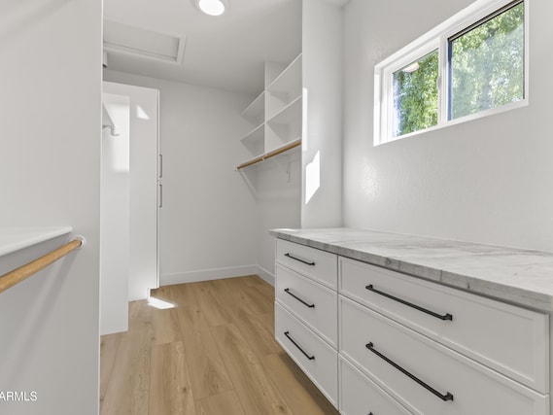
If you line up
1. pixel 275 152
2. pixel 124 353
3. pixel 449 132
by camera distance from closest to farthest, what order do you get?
pixel 449 132 < pixel 124 353 < pixel 275 152

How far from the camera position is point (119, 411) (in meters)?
1.30

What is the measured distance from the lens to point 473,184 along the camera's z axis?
49.7 inches

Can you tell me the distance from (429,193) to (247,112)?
2.69m

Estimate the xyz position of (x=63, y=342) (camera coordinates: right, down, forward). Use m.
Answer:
(-0.72, 0.46, 0.95)

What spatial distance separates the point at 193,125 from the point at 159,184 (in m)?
0.85

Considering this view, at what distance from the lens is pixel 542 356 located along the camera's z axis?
56 centimetres

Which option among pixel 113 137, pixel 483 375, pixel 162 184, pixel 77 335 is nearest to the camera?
pixel 483 375

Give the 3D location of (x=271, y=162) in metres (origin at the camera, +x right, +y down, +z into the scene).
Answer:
(-0.06, -0.52, 3.22)

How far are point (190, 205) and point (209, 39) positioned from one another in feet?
6.03

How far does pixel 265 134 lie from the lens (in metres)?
2.95

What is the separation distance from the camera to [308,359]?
1.42m

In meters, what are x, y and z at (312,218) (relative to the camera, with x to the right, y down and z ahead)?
(0.27, 0.08, 2.04)

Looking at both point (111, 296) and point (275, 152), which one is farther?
point (275, 152)

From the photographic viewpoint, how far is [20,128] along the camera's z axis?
0.92 metres

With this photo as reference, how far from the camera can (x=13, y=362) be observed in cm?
89

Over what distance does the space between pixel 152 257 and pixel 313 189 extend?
1.89 metres

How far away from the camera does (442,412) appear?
765 millimetres

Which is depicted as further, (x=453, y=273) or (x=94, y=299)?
(x=94, y=299)

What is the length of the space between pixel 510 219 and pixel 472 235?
17cm

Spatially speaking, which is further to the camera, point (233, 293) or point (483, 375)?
point (233, 293)

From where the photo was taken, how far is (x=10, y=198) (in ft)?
2.98

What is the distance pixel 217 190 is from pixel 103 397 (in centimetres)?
252
